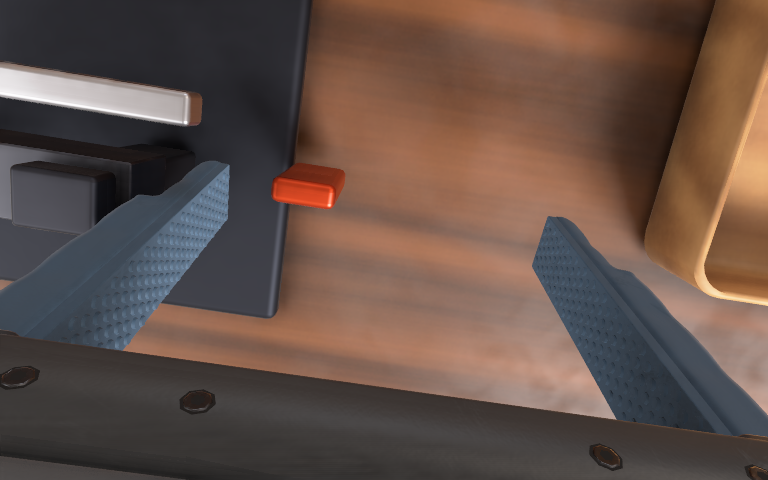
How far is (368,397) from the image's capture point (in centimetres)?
7.6

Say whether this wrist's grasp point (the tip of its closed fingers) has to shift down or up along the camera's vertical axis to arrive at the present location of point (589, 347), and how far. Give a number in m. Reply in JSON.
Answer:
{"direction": "down", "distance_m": 0.042}

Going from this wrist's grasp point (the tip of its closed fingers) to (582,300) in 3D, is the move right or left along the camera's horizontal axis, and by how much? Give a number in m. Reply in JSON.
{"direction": "right", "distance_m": 0.063}

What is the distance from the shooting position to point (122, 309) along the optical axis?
123 mm

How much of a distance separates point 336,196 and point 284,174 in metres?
0.022

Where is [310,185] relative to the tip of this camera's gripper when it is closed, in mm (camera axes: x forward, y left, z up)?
(-16, 29, 11)

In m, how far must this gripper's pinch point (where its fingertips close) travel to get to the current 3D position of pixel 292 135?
0.067

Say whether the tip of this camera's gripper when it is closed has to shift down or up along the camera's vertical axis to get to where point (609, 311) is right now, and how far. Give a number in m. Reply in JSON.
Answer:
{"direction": "down", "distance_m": 0.030}

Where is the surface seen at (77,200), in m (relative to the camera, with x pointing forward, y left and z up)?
(0.157, 0.095, 0.012)

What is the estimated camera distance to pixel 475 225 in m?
0.262

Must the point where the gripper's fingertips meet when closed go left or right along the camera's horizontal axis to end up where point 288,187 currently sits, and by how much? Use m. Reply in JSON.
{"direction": "left", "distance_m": 0.037}

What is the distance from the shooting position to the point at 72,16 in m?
0.224

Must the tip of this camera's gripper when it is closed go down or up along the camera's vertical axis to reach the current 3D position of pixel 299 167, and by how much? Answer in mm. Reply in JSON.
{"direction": "up", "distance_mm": 22}

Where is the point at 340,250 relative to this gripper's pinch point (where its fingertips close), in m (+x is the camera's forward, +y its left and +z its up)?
(0.057, 0.024, -0.015)

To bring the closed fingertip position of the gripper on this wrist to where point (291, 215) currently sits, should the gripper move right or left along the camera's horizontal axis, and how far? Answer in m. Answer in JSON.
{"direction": "left", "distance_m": 0.049}

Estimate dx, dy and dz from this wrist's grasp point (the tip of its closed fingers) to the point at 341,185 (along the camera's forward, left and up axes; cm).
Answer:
(1.1, 1.9, 1.4)

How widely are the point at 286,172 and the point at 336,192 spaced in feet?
0.080

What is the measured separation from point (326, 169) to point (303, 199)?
41mm

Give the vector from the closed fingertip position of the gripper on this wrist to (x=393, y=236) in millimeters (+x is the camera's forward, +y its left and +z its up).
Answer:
(55, -4, -8)

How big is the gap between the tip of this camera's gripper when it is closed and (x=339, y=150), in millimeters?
61
